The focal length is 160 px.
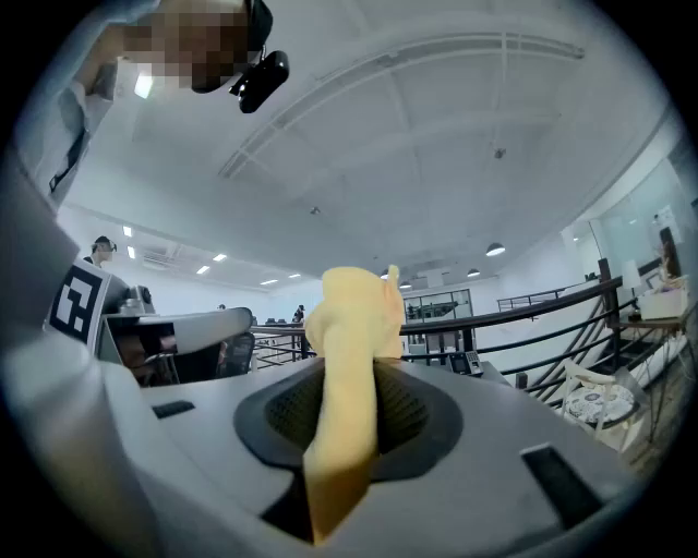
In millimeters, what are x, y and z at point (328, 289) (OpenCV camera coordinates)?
(-17, 11, 120)

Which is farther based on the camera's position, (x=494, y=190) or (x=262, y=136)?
(x=494, y=190)

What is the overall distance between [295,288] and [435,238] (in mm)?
5679

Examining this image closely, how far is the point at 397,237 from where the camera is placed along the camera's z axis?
4.829m

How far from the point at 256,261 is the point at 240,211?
0.957 m

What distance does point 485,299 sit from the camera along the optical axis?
5249mm

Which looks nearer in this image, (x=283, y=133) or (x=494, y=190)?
(x=283, y=133)

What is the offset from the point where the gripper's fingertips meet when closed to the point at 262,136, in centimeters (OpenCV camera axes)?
(-114.5, -184.8, 148.6)

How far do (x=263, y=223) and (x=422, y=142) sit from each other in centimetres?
314.3

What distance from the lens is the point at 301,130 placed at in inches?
71.45

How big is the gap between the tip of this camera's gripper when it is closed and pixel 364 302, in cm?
3.8

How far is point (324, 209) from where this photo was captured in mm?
3571

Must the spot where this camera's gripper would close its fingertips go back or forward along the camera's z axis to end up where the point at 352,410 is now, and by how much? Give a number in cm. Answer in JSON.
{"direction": "back", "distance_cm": 3.1}

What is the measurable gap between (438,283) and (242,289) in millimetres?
8027

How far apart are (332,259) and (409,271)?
11.633 feet

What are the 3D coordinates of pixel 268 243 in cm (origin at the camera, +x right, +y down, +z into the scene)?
(-164.2, -63.0, 303.9)

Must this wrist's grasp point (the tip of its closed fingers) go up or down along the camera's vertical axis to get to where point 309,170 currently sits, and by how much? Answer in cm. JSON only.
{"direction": "up", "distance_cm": 187.8}

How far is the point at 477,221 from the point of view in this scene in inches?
153.83

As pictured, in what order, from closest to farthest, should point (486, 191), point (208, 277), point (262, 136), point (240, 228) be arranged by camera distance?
point (262, 136) < point (240, 228) < point (486, 191) < point (208, 277)

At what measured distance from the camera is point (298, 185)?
2.824 m

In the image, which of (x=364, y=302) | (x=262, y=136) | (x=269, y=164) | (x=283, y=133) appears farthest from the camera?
(x=269, y=164)

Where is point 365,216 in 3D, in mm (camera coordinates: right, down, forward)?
(361, -1457, 3916)

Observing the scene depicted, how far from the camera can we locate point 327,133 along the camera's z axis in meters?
1.925

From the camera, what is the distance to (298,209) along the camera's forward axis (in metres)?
3.371

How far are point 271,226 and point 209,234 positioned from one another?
115.4cm

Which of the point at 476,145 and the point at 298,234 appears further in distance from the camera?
the point at 298,234

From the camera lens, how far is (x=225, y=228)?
234.8 centimetres
